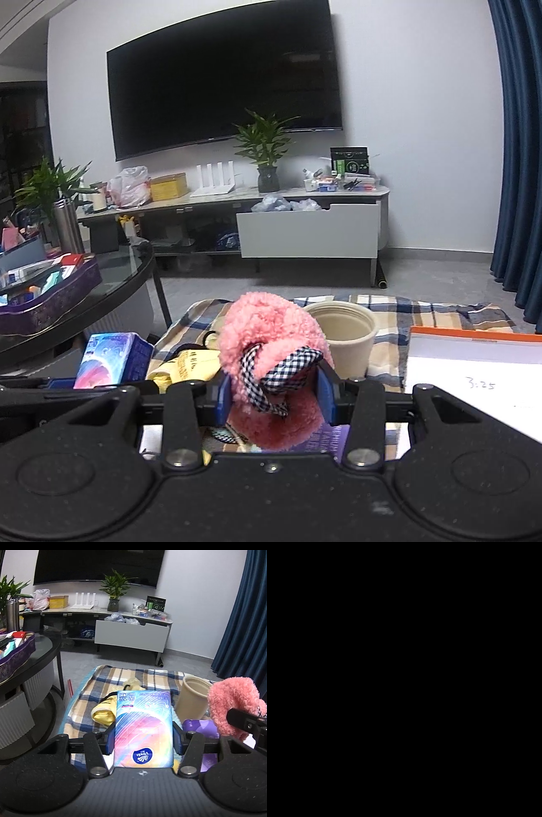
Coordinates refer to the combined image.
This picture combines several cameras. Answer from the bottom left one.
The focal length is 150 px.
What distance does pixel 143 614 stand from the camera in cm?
125.0

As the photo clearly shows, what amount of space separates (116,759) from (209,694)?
0.12 m

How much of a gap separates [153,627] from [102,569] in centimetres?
84.1

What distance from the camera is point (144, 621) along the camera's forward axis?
1215mm

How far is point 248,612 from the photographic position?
1.05 meters

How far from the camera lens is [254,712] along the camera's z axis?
4.45 inches

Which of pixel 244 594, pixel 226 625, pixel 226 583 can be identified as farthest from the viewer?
pixel 226 625

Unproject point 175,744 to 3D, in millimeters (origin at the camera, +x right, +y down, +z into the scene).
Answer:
(31, 46, 106)

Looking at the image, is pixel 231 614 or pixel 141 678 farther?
pixel 231 614

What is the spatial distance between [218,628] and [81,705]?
5.815 ft

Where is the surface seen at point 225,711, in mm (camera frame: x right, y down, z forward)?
(100, 30, 144)

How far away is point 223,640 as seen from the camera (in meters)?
1.44

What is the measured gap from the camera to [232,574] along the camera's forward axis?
1.12 m

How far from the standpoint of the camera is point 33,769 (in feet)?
0.18

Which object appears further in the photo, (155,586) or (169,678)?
(155,586)

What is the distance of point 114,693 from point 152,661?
125.8 cm

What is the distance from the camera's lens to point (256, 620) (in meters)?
0.94
